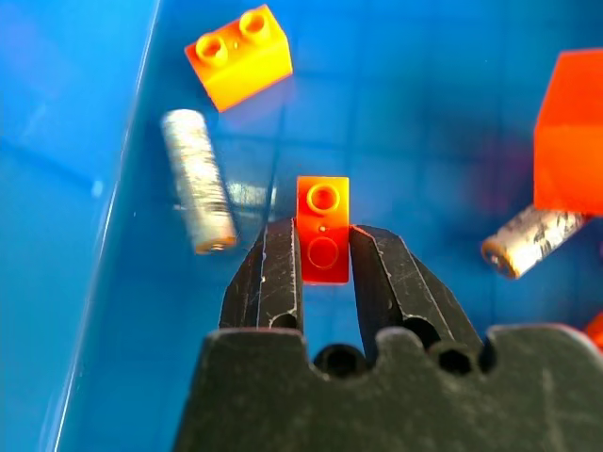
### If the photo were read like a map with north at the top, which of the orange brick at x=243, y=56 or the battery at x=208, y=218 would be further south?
the battery

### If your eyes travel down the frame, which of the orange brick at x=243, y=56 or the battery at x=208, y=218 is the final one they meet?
the battery

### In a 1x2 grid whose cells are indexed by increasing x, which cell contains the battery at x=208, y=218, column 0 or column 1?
column 0

